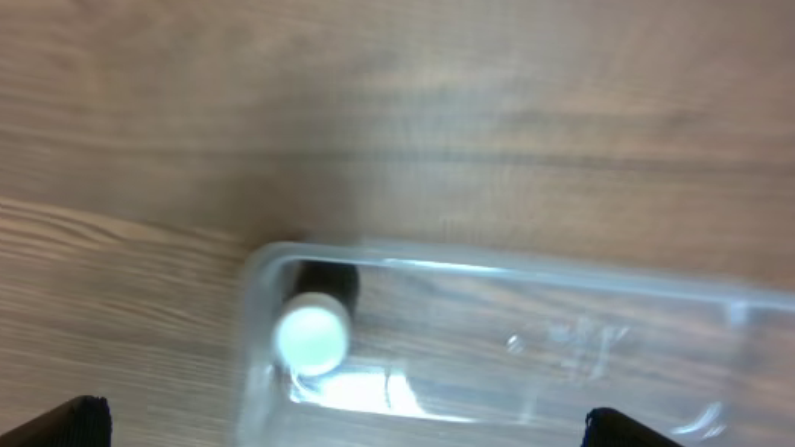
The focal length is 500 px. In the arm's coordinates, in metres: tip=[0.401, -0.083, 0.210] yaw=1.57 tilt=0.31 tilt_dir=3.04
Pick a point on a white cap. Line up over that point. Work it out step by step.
White cap: pixel (313, 323)
Going straight down, the gripper lands at: (333, 297)
Error right in the image ≈ -0.007 m
Error up in the image ≈ -0.009 m
Image right, in the arm's axes = (cos(yaw), sin(yaw)) = (cos(1.57), sin(1.57)) = (0.001, 1.000)
Image up, in the arm's axes = (-sin(yaw), cos(yaw)) = (-1.000, 0.001)
Move = error right × image right + error up × image up = -0.007 × (0.001, 1.000) + (-0.009) × (-1.000, 0.001) = (0.009, -0.007) m
Target = tip + move = (0.401, -0.083) + (0.009, -0.007) = (0.410, -0.090) m
Distance to move = √(0.009² + (-0.007)²) = 0.011 m
Lined up before moving (within 0.02 m)? 0.011 < 0.02, so yes
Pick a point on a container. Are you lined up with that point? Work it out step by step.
Container: pixel (509, 341)
Going straight down, the gripper lands at: (333, 297)
Error right in the image ≈ 0.115 m
Error up in the image ≈ -0.055 m
Image right, in the arm's axes = (cos(yaw), sin(yaw)) = (cos(1.57), sin(1.57)) = (0.001, 1.000)
Image up, in the arm's axes = (-sin(yaw), cos(yaw)) = (-1.000, 0.001)
Move = error right × image right + error up × image up = 0.115 × (0.001, 1.000) + (-0.055) × (-1.000, 0.001) = (0.055, 0.115) m
Target = tip + move = (0.401, -0.083) + (0.055, 0.115) = (0.456, 0.032) m
Distance to move = √(0.055² + 0.115²) = 0.127 m
Lined up (within 0.02 m)? 0.127 ≥ 0.02, so no
